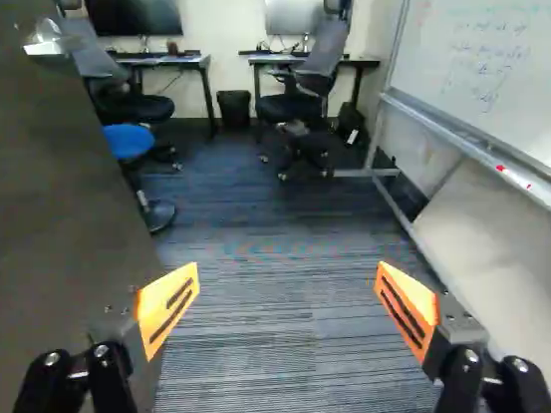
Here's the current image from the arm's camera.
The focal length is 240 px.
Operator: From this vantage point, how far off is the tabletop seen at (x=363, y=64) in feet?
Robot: 8 ft.
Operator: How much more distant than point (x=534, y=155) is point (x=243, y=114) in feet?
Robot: 7 ft.
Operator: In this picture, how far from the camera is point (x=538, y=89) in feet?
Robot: 2 ft.
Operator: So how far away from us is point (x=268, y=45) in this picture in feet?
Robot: 8 ft.
